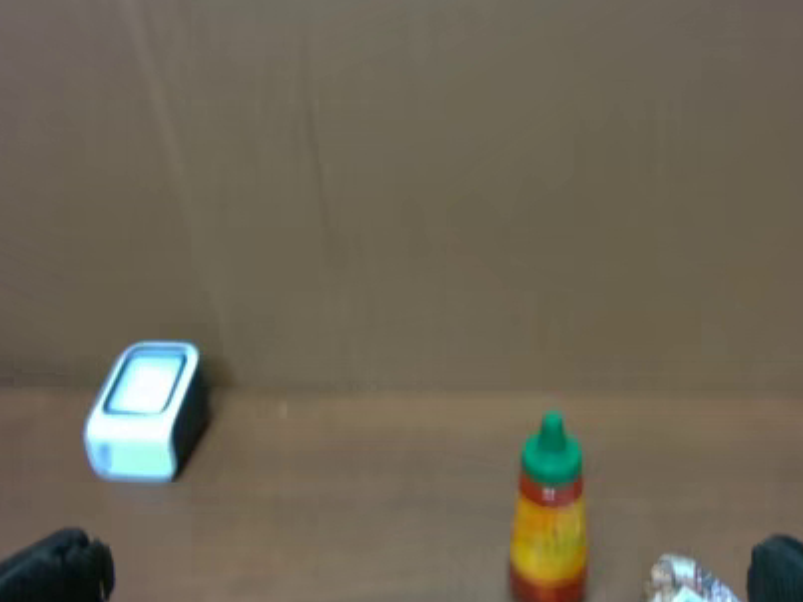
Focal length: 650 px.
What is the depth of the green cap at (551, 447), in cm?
42.7
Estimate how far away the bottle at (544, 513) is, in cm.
44.6
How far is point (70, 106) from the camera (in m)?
0.60
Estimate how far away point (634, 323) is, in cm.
66.2
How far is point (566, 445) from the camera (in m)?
0.43
